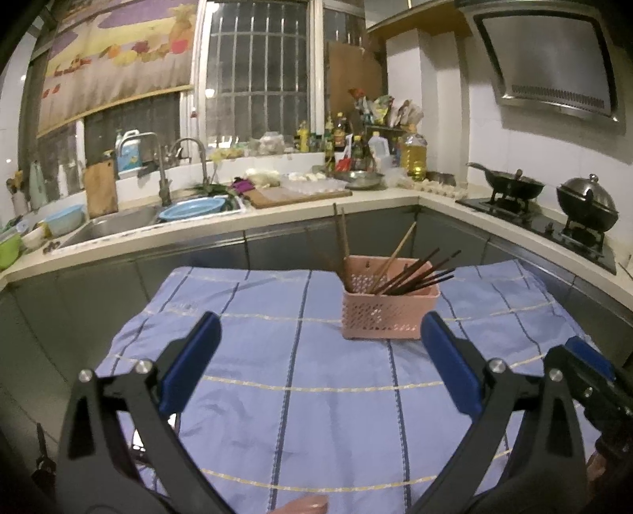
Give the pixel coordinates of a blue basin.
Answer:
[194, 208]

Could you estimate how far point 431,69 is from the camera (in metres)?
1.052

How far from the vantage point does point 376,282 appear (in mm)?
449

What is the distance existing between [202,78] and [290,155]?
68.7 centimetres

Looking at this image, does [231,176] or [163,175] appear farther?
[231,176]

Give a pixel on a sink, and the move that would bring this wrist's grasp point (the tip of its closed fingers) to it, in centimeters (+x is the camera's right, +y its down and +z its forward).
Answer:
(119, 223), offset (-91.2, -15.4, 69.6)

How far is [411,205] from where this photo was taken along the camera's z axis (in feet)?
3.312

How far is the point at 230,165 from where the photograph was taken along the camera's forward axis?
1.103m

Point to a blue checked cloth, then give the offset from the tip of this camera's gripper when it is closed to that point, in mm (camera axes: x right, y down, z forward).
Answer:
(253, 356), offset (-110, 141, 237)

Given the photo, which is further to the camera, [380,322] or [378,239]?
[378,239]

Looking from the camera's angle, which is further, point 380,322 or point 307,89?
point 307,89

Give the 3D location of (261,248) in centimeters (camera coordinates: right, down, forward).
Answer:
(-19.0, -0.6, 78.0)

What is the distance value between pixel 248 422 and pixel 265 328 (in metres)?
0.191

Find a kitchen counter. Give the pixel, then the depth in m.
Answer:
[277, 214], 0.762 m

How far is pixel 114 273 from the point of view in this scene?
1.895 feet

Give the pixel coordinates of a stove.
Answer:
(542,218)

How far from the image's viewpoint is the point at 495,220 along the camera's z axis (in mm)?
707

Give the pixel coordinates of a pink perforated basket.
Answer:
(390, 312)

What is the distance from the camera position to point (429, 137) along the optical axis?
4.022 ft

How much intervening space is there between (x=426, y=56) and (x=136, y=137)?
61.88 inches

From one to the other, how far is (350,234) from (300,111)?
0.981 meters

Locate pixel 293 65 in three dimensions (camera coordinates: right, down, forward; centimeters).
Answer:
(-17.3, -118.4, 123.6)

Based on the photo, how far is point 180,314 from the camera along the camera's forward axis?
0.437m
